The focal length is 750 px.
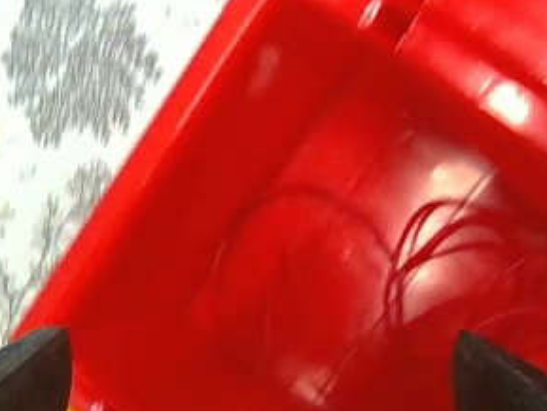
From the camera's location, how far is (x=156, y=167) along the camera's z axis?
0.571 ft

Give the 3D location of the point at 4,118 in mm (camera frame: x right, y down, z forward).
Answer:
(-99, -32, 275)

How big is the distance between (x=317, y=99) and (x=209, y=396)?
9.6cm

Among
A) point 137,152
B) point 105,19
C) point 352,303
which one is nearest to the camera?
point 137,152

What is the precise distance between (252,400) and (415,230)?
0.238 ft

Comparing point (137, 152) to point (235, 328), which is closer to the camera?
point (137, 152)

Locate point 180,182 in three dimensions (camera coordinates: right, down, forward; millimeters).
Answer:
(-23, -5, 183)

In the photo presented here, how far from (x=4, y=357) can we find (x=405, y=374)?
141 mm

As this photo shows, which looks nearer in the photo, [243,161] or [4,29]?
[243,161]

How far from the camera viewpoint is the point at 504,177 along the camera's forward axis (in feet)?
0.712

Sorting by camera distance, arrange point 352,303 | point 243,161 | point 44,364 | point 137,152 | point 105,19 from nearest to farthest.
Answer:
point 44,364
point 137,152
point 243,161
point 352,303
point 105,19

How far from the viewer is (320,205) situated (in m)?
0.238

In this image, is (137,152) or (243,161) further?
(243,161)

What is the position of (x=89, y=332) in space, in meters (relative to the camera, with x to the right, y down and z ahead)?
(-0.047, 0.033, 0.189)

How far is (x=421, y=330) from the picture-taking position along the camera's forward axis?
0.750ft

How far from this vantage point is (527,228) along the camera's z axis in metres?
0.221

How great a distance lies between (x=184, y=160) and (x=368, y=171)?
0.250 ft

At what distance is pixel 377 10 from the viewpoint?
160 mm

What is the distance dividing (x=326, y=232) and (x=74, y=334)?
8.9 centimetres

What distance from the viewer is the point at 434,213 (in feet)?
0.751

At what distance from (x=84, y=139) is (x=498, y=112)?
16.0 cm

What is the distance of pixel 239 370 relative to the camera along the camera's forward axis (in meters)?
0.237

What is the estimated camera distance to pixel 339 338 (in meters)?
0.235
